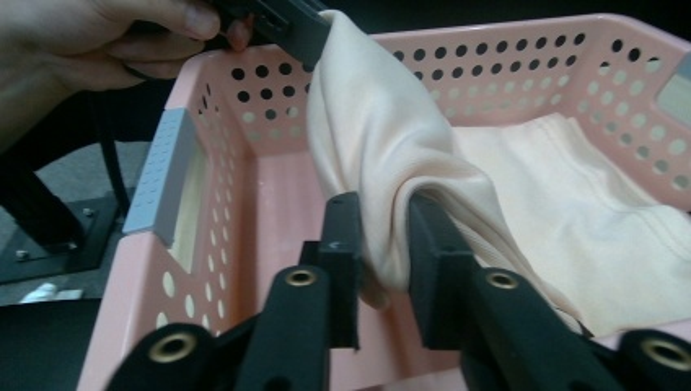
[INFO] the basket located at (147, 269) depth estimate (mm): 109
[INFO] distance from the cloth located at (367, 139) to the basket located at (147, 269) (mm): 80
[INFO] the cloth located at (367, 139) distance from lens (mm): 116
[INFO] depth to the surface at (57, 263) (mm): 1030
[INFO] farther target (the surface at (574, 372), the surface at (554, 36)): surface at (554, 36)
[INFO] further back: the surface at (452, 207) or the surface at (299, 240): surface at (299, 240)
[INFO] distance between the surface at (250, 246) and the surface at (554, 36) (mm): 253
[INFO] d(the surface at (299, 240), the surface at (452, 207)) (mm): 133
